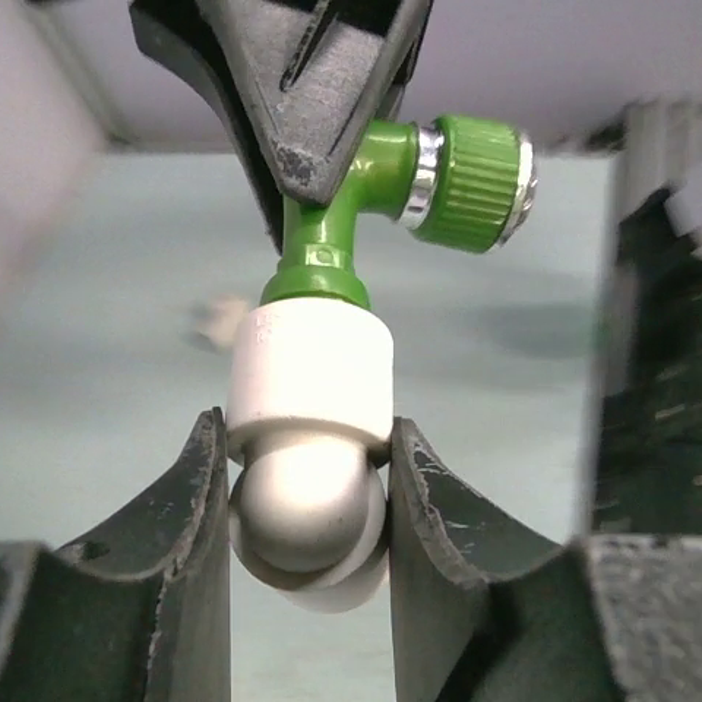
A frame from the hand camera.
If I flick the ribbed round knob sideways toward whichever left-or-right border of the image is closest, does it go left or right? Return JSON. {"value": "right"}
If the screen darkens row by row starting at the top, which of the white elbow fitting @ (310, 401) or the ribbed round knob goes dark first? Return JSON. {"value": "the ribbed round knob"}
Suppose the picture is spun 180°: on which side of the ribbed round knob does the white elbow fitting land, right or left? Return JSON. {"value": "right"}
